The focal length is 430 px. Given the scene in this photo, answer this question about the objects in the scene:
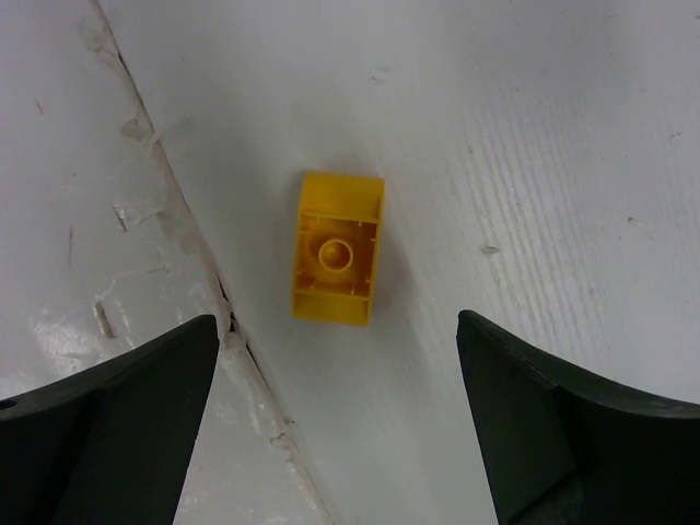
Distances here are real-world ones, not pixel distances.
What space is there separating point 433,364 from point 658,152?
12.9cm

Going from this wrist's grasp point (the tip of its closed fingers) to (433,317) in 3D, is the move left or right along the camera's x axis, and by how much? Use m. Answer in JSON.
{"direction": "right", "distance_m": 0.041}

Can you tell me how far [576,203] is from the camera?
0.180 meters

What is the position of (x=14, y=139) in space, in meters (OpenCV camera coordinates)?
(-0.144, -0.054, 0.182)

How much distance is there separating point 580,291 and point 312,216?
12.0cm

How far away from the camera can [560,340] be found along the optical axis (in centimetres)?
19.1

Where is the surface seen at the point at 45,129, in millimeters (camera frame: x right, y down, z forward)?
(-130, -58, 181)

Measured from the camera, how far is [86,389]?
0.271 feet

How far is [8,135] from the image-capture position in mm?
182

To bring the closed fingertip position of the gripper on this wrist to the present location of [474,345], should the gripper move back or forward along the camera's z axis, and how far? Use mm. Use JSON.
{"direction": "back", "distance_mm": 22}

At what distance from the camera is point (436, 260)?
0.612 feet

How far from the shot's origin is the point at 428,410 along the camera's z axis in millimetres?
199

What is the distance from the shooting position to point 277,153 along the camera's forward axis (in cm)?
18.1

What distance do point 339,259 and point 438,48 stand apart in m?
0.093

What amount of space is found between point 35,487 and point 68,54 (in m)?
0.178

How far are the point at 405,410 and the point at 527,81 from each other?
0.494 ft

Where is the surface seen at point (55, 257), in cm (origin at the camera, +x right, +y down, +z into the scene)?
(-13.2, -0.4, 19.0)

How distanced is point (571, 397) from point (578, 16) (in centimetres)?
15.9

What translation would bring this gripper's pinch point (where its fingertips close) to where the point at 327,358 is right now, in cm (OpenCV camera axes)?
(-0.6, 2.3, 4.7)

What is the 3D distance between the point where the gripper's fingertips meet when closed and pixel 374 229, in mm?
40

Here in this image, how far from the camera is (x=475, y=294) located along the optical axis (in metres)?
0.188

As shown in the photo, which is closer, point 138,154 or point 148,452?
point 148,452

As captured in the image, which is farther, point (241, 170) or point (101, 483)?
point (241, 170)

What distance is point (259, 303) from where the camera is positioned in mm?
193

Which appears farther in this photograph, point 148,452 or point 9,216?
point 9,216

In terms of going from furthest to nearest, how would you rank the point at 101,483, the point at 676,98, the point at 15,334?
the point at 15,334 → the point at 676,98 → the point at 101,483

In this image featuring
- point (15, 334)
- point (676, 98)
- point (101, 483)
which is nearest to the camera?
point (101, 483)
